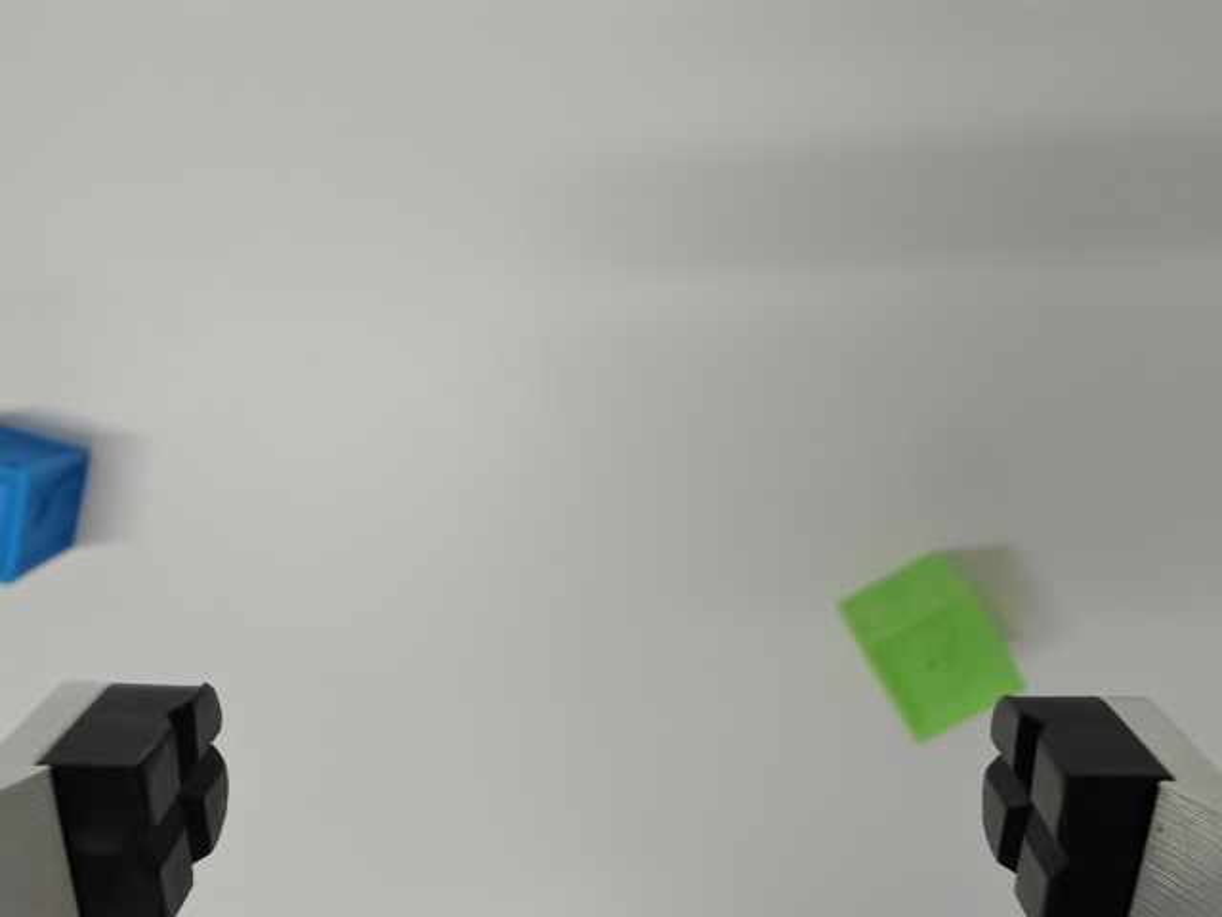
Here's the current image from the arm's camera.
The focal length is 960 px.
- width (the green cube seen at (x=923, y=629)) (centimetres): 5.4
